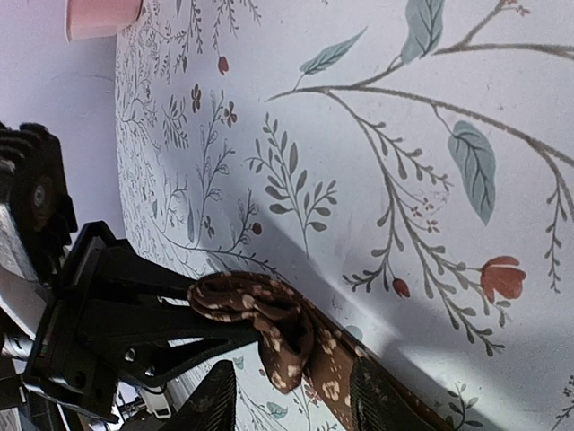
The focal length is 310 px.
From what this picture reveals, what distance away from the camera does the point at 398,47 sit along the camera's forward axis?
68mm

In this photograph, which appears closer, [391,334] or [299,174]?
[391,334]

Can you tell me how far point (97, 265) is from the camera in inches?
4.97

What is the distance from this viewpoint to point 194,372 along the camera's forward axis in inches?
13.56

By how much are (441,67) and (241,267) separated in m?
0.134

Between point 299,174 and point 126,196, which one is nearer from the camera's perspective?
point 299,174

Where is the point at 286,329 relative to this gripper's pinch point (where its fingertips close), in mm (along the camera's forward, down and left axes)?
(14, -10, 2)

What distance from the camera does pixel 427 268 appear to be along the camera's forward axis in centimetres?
7.5

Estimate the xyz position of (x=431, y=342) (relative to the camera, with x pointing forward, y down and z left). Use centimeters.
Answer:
(7.7, 3.7, -4.2)

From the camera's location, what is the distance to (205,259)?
20.4cm

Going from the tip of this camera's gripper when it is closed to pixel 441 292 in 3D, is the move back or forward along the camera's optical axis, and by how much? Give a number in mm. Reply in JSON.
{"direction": "back", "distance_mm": 21}

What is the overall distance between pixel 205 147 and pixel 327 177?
0.096 metres

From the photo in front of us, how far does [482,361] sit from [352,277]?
0.163 ft

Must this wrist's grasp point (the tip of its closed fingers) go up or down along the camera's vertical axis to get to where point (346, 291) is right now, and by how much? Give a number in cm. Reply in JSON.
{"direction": "up", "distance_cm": 2.6}

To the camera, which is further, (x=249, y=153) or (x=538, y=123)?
(x=249, y=153)

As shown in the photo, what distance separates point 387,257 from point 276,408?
0.477 feet

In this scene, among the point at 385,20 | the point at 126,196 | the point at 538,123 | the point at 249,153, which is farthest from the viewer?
the point at 126,196

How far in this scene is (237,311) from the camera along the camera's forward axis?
11.5cm

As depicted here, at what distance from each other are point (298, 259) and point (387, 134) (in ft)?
0.204

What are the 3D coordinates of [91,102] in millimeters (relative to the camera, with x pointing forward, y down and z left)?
(477, -211, 378)

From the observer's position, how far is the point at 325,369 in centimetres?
11.2

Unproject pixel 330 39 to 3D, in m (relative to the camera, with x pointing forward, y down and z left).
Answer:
(0.084, -0.054, -0.013)

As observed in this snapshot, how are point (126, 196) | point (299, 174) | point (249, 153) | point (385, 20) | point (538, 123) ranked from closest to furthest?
point (538, 123) < point (385, 20) < point (299, 174) < point (249, 153) < point (126, 196)

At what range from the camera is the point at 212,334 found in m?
0.122

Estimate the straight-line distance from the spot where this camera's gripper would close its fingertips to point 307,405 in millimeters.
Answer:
67

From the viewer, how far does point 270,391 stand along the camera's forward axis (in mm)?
171
